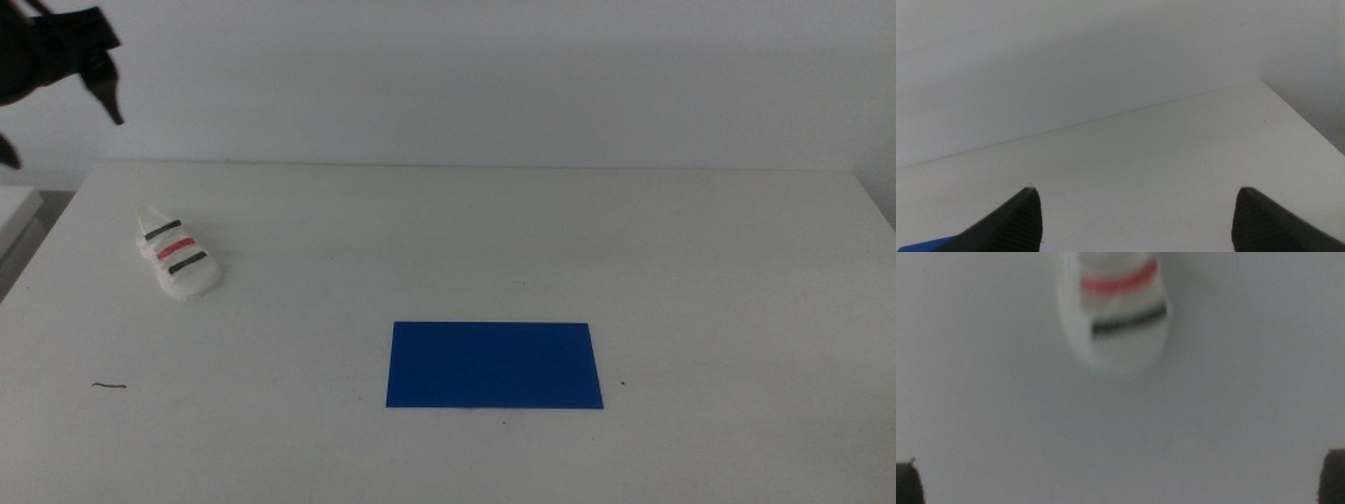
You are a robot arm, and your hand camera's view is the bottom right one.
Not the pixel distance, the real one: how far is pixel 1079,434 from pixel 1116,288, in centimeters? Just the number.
8.2
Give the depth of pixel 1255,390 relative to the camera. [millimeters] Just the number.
367
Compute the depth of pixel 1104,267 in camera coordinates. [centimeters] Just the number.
33.0
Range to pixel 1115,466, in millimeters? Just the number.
352
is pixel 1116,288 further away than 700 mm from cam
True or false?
False
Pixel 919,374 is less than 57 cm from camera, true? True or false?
True
